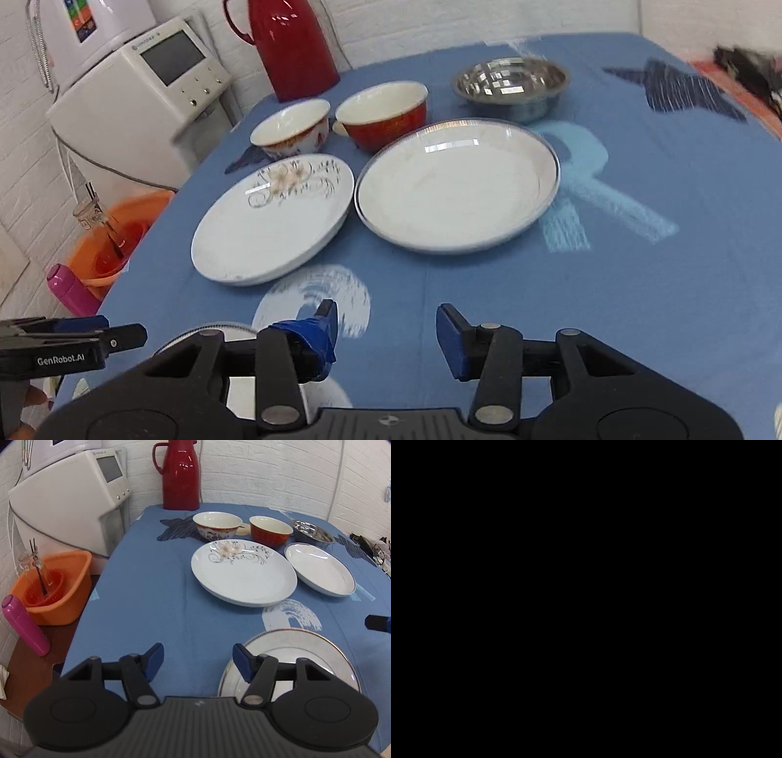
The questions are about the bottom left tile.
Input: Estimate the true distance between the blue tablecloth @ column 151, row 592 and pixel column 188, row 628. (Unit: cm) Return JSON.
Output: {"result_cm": 9.3}
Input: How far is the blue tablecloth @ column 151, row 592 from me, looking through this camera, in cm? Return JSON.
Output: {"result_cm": 28.2}
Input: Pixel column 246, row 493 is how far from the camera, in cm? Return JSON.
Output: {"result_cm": 64.9}
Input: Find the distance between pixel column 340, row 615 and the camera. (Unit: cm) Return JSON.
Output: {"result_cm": 25.9}
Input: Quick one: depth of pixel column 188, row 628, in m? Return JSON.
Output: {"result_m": 0.236}
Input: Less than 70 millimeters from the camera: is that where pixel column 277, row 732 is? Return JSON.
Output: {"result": true}
